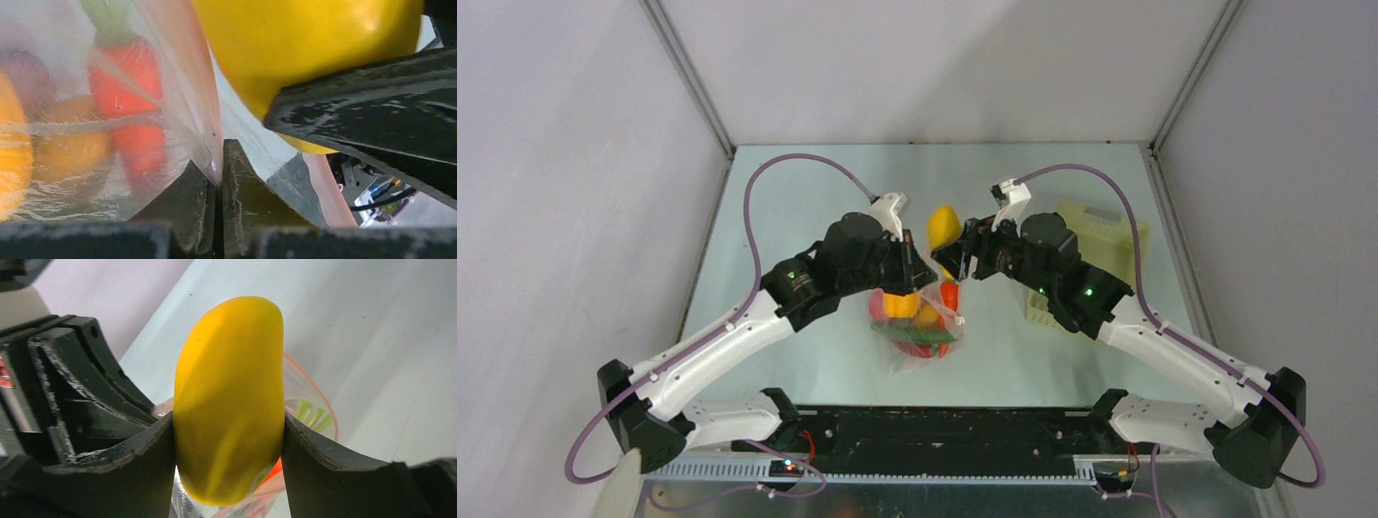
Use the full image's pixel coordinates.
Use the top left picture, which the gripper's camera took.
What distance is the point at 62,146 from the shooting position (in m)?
0.299

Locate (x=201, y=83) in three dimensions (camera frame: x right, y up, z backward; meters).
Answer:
(-0.007, 0.013, -0.118)

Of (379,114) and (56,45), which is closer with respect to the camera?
(379,114)

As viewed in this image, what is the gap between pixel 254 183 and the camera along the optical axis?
102 mm

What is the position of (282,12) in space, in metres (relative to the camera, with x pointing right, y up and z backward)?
(0.011, 0.025, -0.089)

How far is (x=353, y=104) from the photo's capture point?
0.327 ft

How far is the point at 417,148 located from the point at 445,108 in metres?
0.018

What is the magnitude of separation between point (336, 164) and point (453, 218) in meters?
0.279

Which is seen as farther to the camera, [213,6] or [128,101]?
[128,101]

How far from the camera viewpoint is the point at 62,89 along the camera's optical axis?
31.2 centimetres

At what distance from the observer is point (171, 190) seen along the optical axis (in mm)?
97

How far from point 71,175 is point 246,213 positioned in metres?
0.244

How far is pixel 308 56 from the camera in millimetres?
97

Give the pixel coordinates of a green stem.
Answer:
(112, 20)

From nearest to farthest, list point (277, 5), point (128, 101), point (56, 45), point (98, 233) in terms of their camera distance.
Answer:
point (98, 233), point (277, 5), point (128, 101), point (56, 45)

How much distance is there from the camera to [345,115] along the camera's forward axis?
0.340 ft

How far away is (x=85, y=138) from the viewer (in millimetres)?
302
